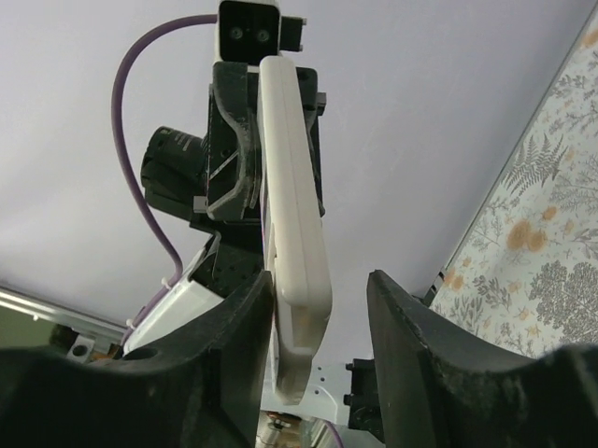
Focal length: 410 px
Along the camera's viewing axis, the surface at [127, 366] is 2.6 in out.
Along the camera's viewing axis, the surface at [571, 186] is 18.7 in out.
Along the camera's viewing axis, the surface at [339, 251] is 31.3 in out.
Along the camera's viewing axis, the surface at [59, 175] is 29.8 in out.
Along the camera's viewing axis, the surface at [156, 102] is 28.2 in out.
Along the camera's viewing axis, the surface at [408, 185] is 29.5 in out.
